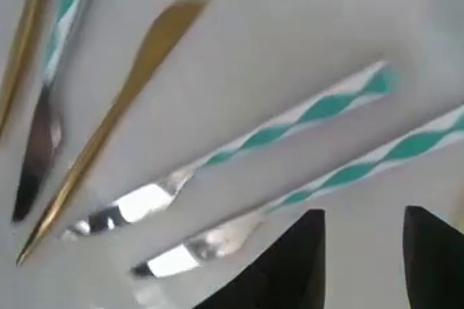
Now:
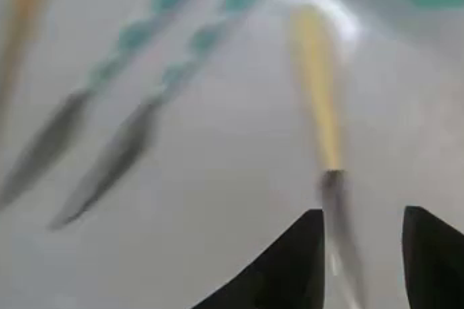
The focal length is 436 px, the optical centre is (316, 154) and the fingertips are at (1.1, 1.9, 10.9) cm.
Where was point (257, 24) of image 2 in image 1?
[420, 179]
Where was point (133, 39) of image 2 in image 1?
[260, 139]
